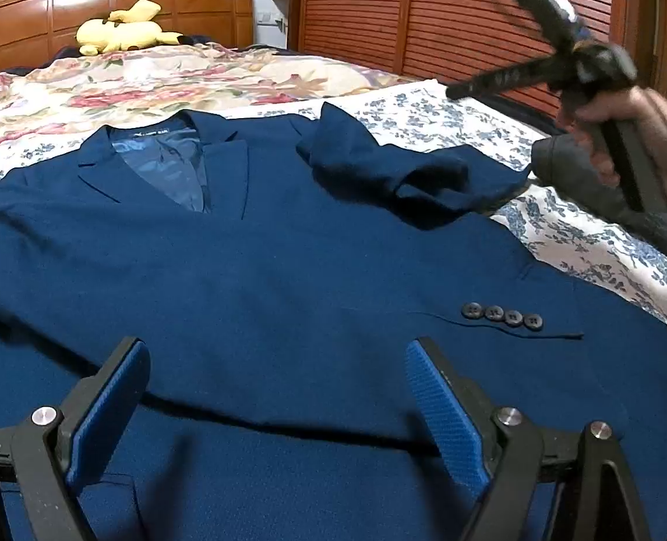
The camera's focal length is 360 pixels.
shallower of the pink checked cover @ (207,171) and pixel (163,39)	Not in frame
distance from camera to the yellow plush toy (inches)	40
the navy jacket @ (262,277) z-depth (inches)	8
